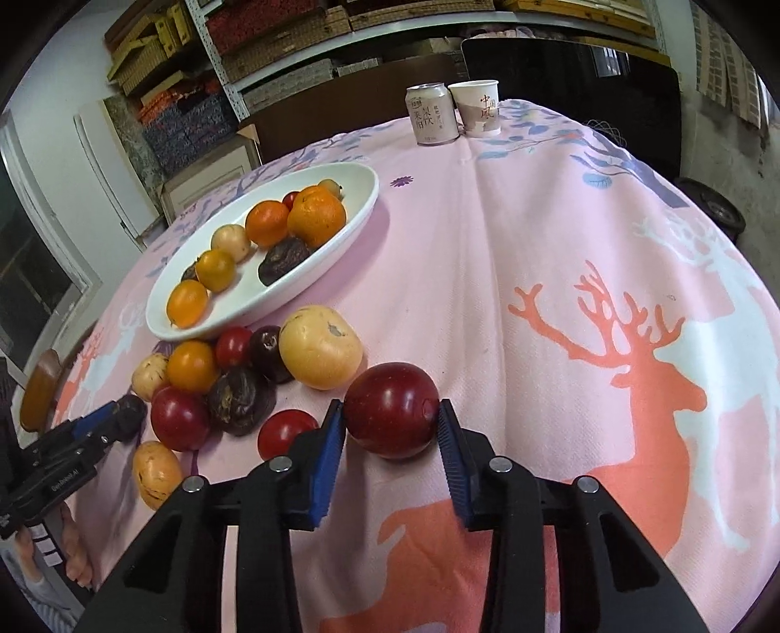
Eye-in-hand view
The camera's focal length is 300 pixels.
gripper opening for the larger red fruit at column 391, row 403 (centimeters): 3.6
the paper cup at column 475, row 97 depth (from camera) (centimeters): 29.8
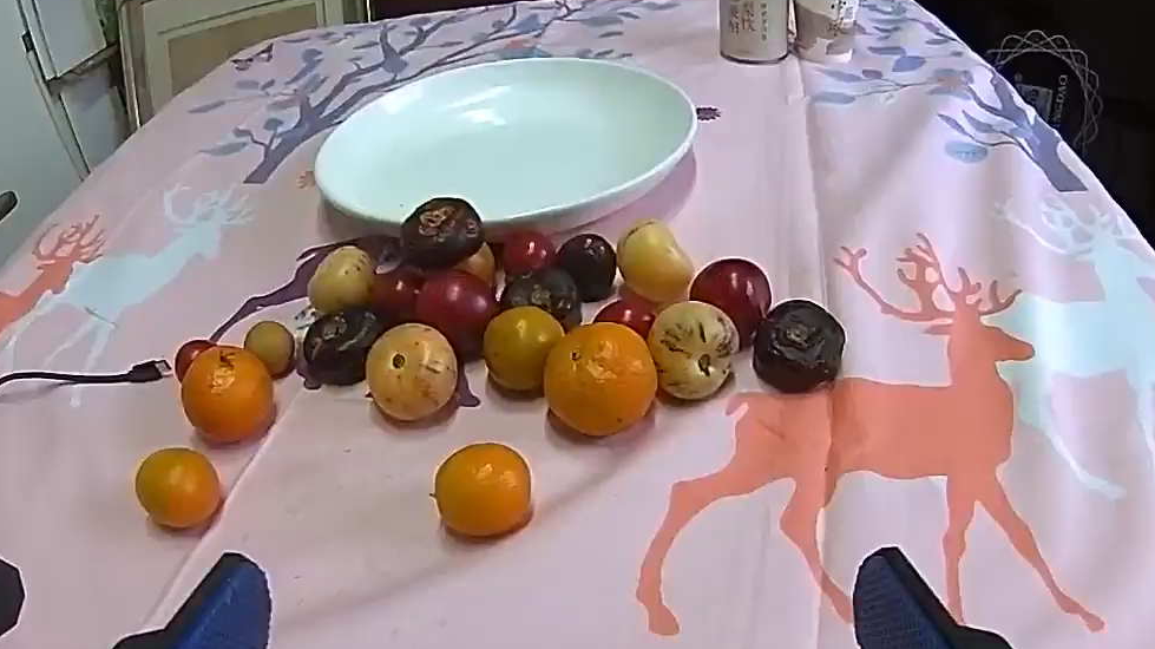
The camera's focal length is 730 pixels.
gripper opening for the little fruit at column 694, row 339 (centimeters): 3.7
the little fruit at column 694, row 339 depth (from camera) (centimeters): 30.2
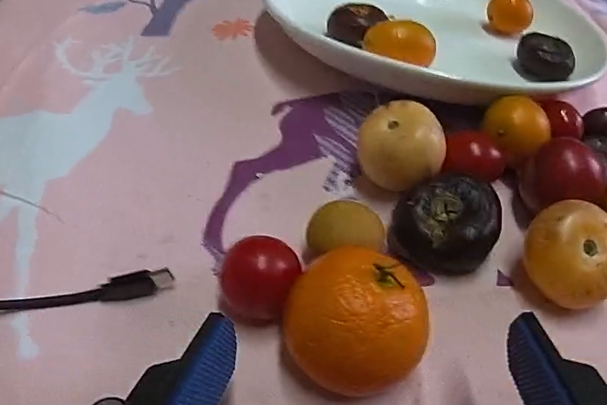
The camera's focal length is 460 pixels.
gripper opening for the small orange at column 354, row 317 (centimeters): 4.3
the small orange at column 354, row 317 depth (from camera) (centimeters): 12.0
